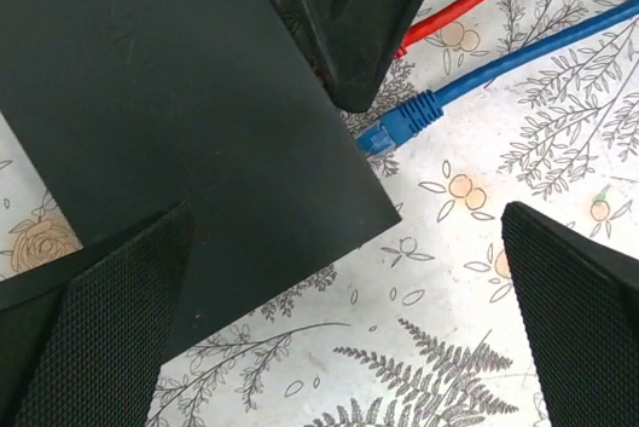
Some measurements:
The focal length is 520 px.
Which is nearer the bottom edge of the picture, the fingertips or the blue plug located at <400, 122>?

the fingertips

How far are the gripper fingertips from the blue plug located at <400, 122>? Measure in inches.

2.0

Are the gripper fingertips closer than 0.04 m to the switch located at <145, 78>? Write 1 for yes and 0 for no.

0

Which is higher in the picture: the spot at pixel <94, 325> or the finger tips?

the finger tips

